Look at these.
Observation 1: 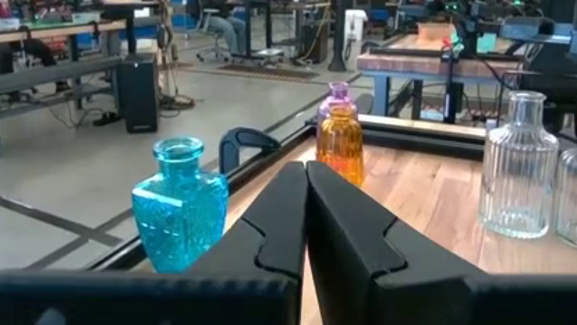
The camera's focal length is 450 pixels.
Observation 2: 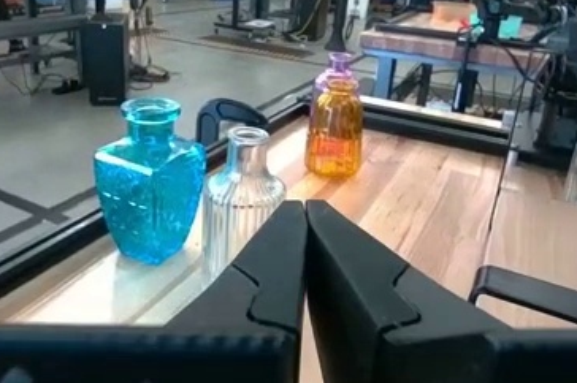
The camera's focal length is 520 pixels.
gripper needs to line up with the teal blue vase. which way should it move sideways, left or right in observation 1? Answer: left
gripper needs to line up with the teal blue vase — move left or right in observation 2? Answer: left
